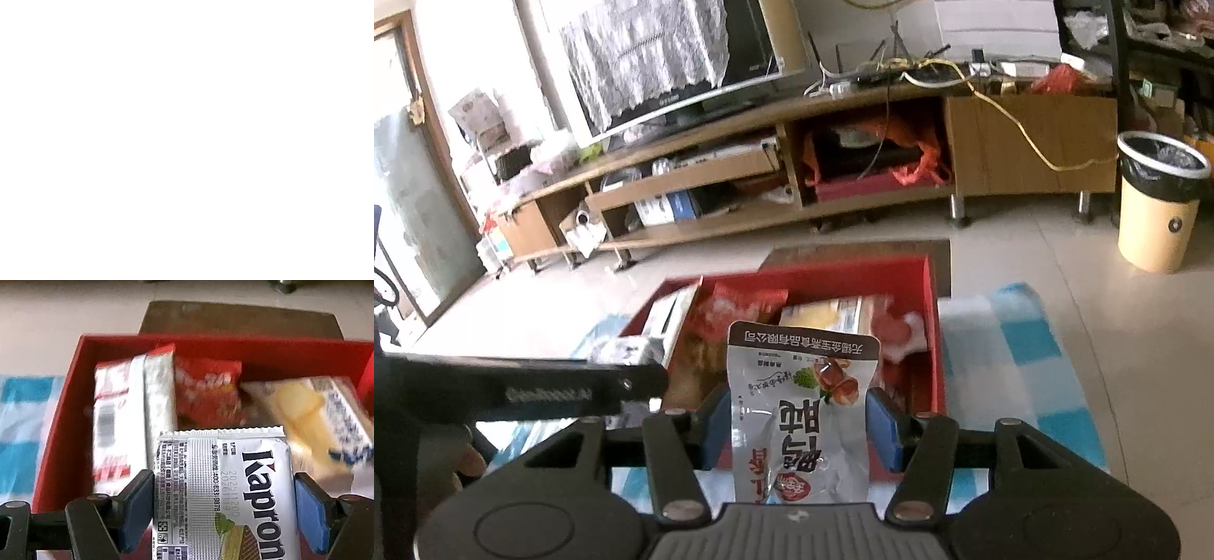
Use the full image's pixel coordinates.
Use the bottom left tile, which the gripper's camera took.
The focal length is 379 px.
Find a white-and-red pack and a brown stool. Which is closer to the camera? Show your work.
White-and-red pack: at (112, 416), depth ≈ 24.0 cm
Brown stool: at (243, 319), depth ≈ 51.2 cm
Comparison: 24.0 < 51.2
Closer to the camera: white-and-red pack
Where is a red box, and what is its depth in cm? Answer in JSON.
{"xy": [54, 436], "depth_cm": 22.8}
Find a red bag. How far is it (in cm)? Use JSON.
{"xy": [208, 391], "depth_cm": 28.2}
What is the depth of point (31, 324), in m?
0.857
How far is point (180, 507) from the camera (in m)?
0.136
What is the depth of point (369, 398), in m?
0.361
